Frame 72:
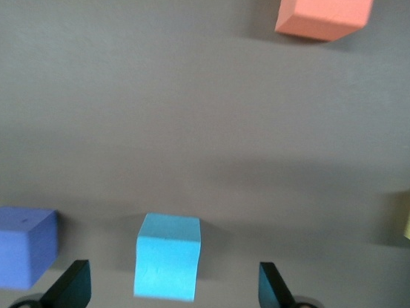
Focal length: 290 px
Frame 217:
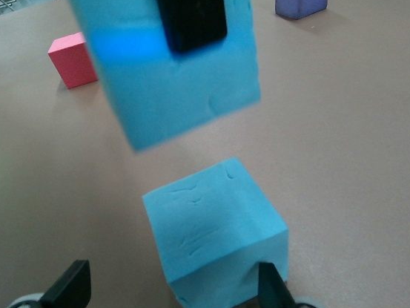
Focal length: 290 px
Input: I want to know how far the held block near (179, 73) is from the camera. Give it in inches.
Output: 4.2 in
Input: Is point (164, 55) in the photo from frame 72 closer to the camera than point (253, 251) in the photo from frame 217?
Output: No
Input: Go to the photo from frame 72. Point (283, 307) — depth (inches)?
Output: 4.4 in
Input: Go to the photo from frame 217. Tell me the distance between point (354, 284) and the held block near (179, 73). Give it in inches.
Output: 6.0 in
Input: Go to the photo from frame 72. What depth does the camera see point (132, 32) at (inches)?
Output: 11.3 in
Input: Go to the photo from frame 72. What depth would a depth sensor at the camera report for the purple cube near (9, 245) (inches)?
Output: 10.2 in
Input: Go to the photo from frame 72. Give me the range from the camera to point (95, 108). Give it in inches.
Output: 11.7 in
